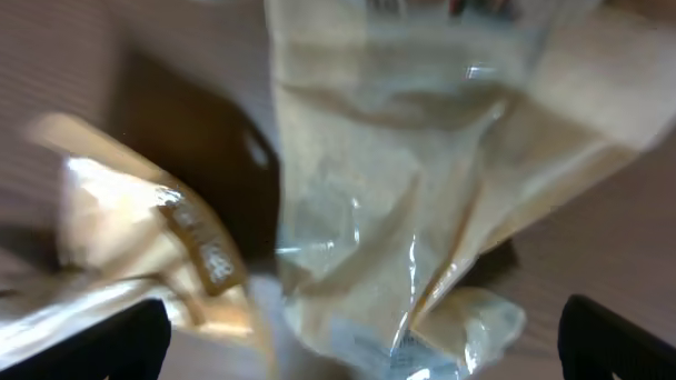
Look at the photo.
How far does point (588, 322) lie from the point of view of this shot? Give it in cm. Tell me briefly.
Answer: Maybe 7.9 cm.
How far does point (300, 313) lie from the point of view of this shot? Give it in cm. Tell me briefly.
Answer: Maybe 20.2 cm.
How far does point (314, 373) lie from the point of view of this shot? Give it in cm. Tell me briefly.
Answer: Maybe 25.7 cm.
How far does point (339, 368) lie from the point of view of this shot? Give it in cm. Tell me briefly.
Answer: Maybe 25.3 cm.
How far does point (225, 343) lie from the point of view of this shot? Give it in cm. Tell me briefly.
Answer: Maybe 25.0 cm.
How far does point (212, 330) lie from the point of view of this shot? Give it in cm. Tell me briefly.
Answer: Maybe 18.8 cm.
How much distance separates the camera from point (497, 329)? Give it in cm. Tell me briefly.
Answer: Looks like 17.1 cm.
